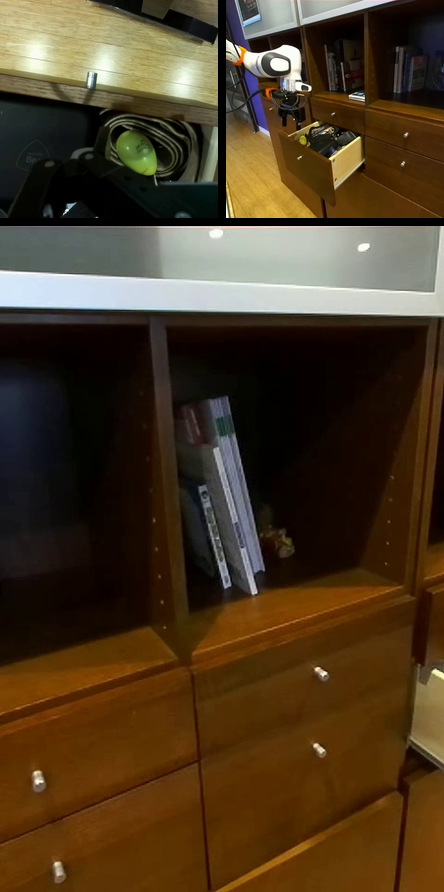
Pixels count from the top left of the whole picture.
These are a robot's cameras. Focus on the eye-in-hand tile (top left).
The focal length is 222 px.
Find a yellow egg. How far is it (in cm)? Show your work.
Position in the image: (136, 152)
Endpoints: (117, 139), (157, 164)
Apparent span = √((157 − 117)² + (164 − 139)²) = 47 px
Actual span ≈ 5.3 cm
Depth = focal length × actual span ÷ apparent span = 222 × 5.3 ÷ 47 = 25.0 cm
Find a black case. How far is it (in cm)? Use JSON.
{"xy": [32, 145], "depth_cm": 22.8}
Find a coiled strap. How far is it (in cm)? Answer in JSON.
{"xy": [178, 142], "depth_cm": 26.4}
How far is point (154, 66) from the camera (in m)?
1.176
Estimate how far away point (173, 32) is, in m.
1.126
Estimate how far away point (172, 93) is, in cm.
119.3
